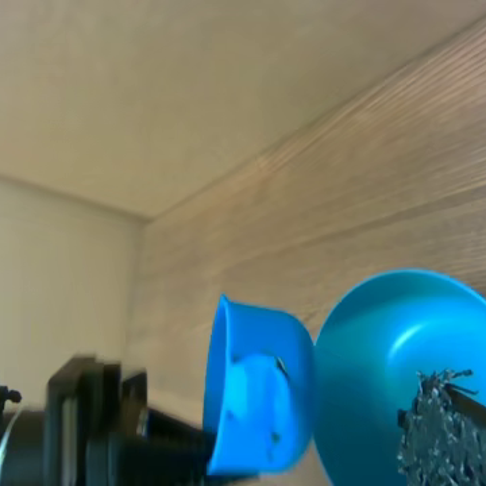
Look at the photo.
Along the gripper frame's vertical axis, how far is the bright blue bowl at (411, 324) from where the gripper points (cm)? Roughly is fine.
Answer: down 12
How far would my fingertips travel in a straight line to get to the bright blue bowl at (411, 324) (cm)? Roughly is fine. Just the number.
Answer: 28
